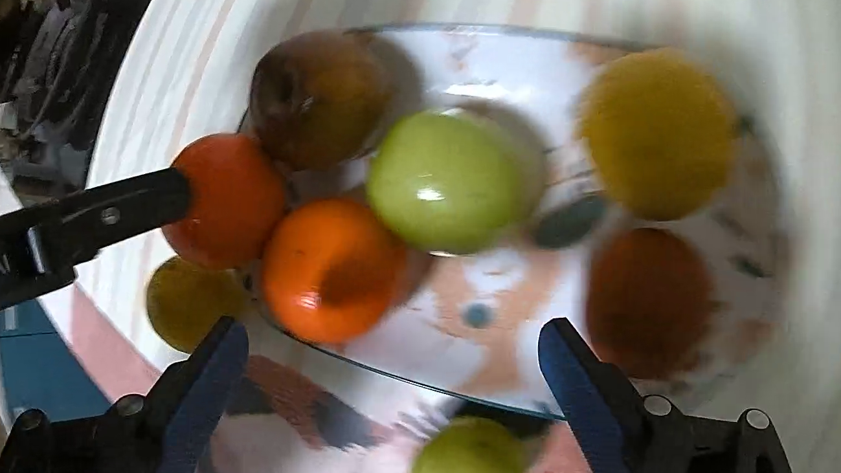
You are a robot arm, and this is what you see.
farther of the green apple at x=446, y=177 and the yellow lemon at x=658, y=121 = the green apple
